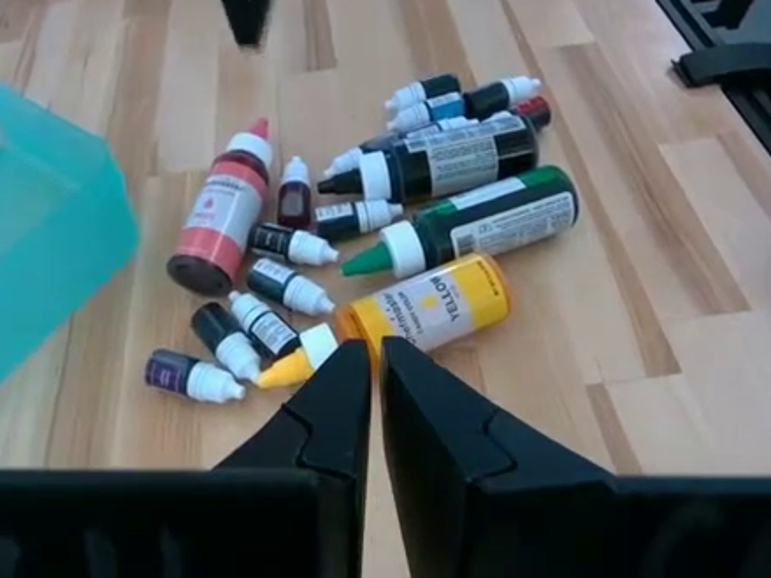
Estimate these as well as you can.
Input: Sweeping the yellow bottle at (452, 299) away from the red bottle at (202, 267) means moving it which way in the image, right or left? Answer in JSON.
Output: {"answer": "right"}
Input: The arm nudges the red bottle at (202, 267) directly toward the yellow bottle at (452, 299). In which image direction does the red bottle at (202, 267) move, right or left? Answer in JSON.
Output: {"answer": "right"}
